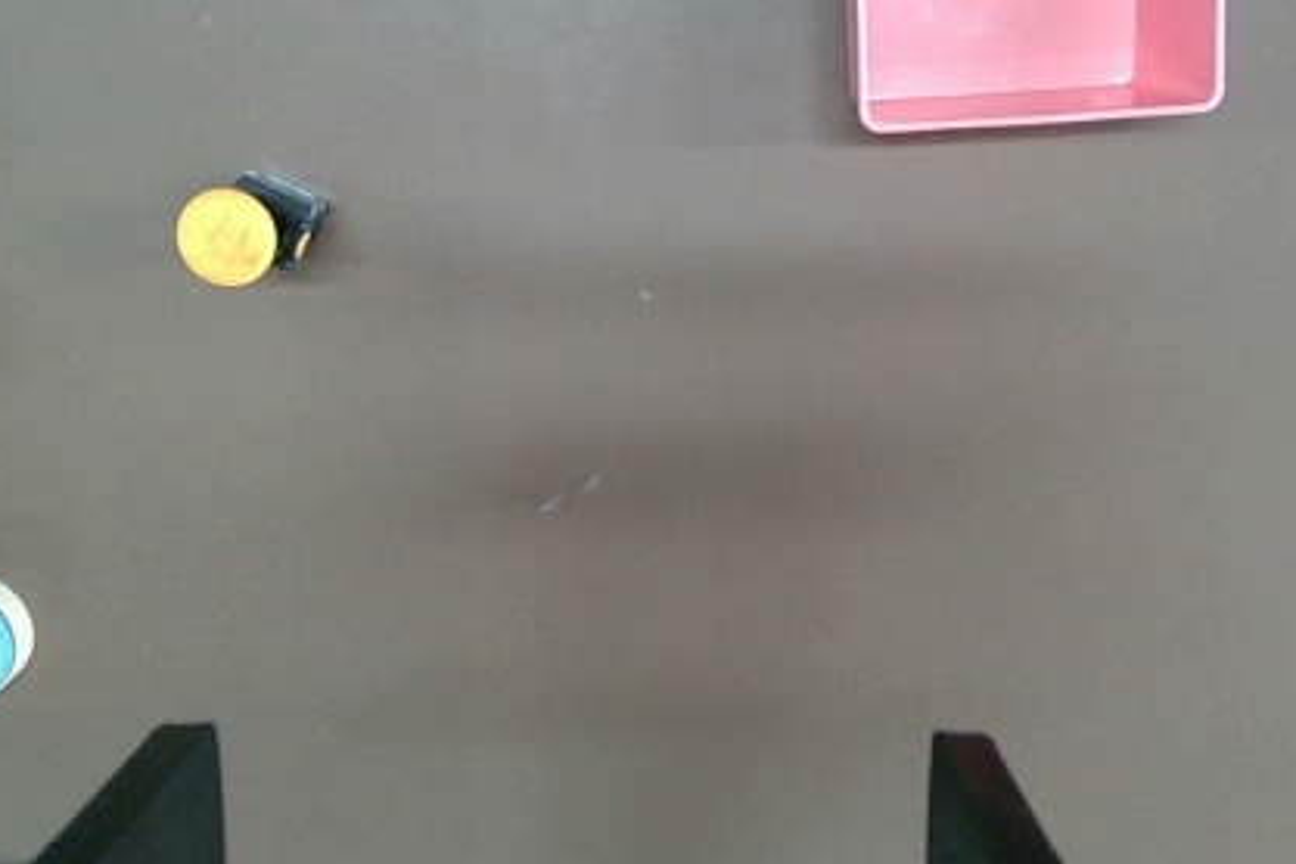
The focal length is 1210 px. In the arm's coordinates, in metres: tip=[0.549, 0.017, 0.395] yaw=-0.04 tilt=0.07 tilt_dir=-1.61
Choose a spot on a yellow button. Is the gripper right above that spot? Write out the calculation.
Yellow button: at (231, 234)
Spot straight below the gripper: (633, 297)
Error right in the picture ≈ -0.155 m
Error up in the picture ≈ 0.041 m
Picture right, in the arm's axes = (cos(yaw), sin(yaw)) = (cos(-0.04), sin(-0.04)) = (0.999, -0.040)
Picture up, in the arm's axes = (-sin(yaw), cos(yaw)) = (0.040, 0.999)
Move = error right × picture right + error up × picture up = -0.155 × (0.999, -0.040) + 0.041 × (0.040, 0.999) = (-0.153, 0.047) m
New position = tip + move = (0.549, 0.017) + (-0.153, 0.047) = (0.396, 0.064) m
Distance to move = √((-0.153)² + 0.047²) = 0.160 m
Lined up (within 0.02 m)? 0.160 ≥ 0.02, so no
